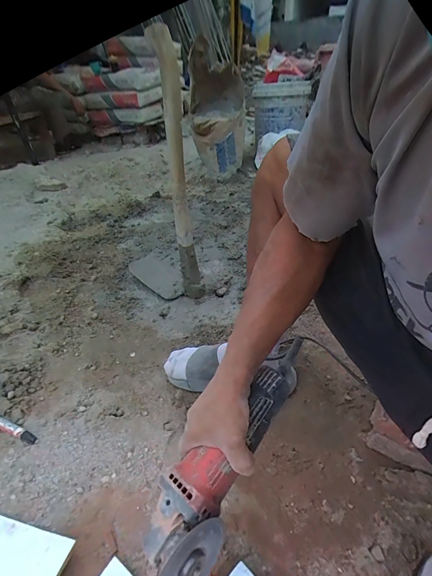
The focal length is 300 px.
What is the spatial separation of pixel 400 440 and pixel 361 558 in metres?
0.161

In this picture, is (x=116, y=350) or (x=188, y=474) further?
(x=116, y=350)

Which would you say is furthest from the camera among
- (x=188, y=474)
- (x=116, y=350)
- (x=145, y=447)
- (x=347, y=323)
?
(x=116, y=350)

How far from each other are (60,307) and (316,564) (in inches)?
30.72

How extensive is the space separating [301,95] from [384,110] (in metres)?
1.693

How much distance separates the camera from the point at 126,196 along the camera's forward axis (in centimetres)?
147.4

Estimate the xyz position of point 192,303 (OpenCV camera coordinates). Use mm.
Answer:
(-68, 45, 878)

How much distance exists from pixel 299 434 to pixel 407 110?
50.7cm

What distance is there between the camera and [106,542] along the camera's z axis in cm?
42.7

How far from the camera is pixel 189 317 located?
2.660ft

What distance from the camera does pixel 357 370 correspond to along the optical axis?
0.616 m

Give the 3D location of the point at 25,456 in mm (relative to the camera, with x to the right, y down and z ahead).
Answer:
(-319, 282, 508)

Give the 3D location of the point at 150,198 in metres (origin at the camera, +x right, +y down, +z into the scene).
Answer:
(-0.316, -0.428, 1.458)

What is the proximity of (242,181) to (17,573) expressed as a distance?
1.454m

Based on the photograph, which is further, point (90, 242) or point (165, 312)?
point (90, 242)

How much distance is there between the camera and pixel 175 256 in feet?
3.418

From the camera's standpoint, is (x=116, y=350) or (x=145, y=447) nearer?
(x=145, y=447)

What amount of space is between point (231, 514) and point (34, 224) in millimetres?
1330

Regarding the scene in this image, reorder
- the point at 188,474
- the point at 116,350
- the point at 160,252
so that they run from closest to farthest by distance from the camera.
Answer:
1. the point at 188,474
2. the point at 116,350
3. the point at 160,252

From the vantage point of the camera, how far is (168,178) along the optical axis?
164.3 centimetres

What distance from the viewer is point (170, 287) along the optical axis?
2.971 feet

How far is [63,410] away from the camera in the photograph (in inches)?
23.03

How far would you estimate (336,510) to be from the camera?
17.45 inches
